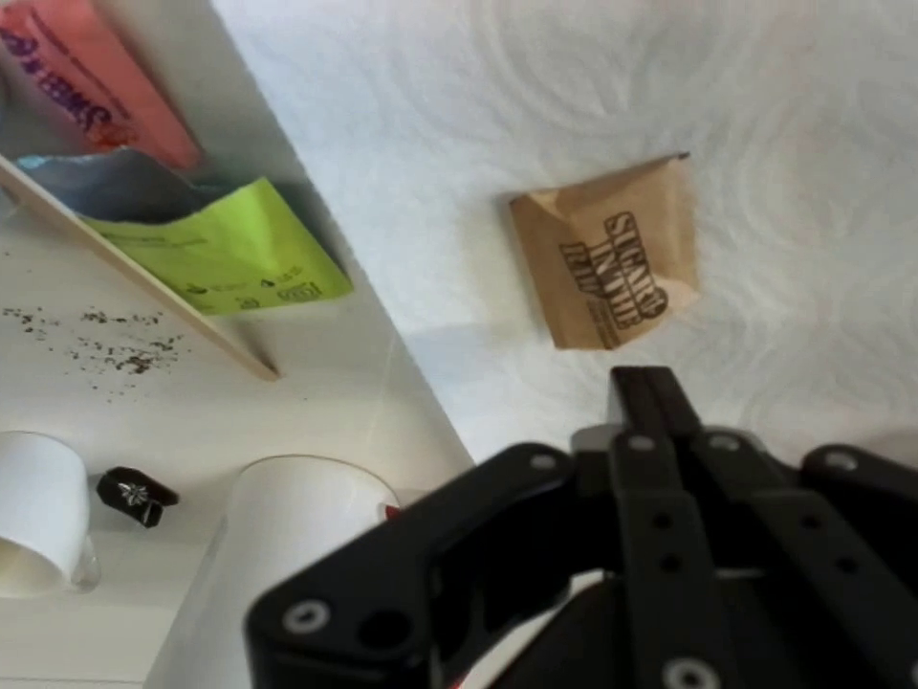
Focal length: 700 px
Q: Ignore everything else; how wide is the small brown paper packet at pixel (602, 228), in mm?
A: Around 44 mm across.
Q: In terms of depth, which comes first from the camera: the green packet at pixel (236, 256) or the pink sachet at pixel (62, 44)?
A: The pink sachet is nearer the lens.
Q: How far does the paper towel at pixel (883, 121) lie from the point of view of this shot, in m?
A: About 0.165 m.
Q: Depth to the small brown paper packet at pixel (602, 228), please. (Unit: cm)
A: About 17.8 cm.
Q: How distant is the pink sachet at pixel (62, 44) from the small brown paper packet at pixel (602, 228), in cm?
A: It comes to 13.0 cm.
